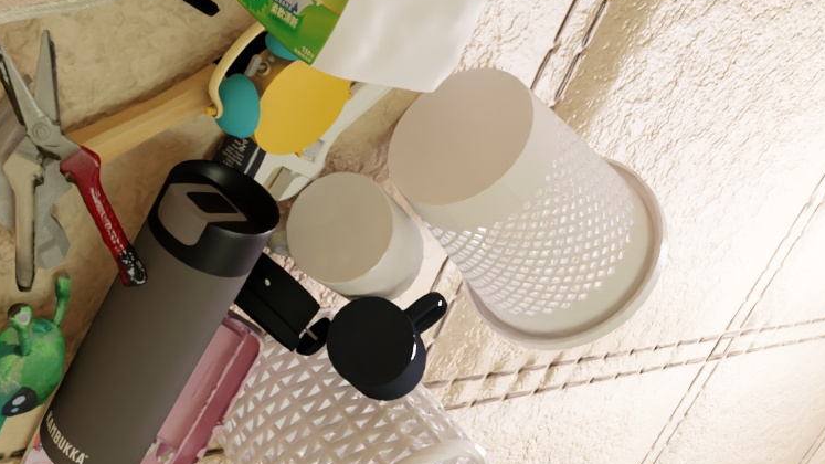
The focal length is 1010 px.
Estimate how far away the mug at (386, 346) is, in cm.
83.1
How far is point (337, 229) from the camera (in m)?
0.796
